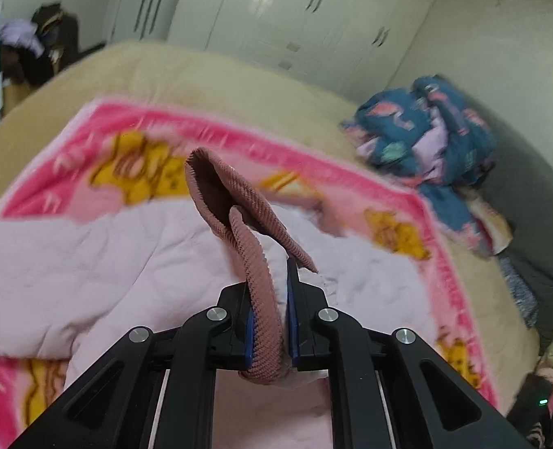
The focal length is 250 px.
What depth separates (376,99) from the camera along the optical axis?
4.154 feet

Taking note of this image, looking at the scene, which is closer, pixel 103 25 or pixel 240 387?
pixel 240 387

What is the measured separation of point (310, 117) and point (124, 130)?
78.4 cm

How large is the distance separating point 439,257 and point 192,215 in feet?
2.17

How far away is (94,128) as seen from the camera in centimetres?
38.4

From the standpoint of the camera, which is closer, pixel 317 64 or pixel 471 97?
pixel 471 97

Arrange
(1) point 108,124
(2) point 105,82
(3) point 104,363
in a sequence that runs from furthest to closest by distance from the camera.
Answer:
(2) point 105,82
(1) point 108,124
(3) point 104,363

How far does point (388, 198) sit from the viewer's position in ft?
2.36

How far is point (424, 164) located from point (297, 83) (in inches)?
36.51

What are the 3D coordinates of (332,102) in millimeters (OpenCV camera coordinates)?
(337, -718, 1342)

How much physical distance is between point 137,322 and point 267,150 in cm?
49.4

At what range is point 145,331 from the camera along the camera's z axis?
0.07 m

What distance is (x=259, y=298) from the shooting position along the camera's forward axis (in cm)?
9.0

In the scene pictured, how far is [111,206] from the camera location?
323 millimetres

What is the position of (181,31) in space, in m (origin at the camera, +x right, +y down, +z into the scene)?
(-0.881, -1.766, 1.692)

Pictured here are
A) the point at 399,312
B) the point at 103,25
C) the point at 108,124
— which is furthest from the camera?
the point at 103,25

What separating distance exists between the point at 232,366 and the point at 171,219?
0.29 meters

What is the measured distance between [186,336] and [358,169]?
2.637 feet

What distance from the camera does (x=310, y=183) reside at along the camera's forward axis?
1.911 feet

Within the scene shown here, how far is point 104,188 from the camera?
0.33 m

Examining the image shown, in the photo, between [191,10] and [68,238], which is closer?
[68,238]

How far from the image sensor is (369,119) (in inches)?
38.07

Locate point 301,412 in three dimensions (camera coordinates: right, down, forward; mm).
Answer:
(30, 217, 229)
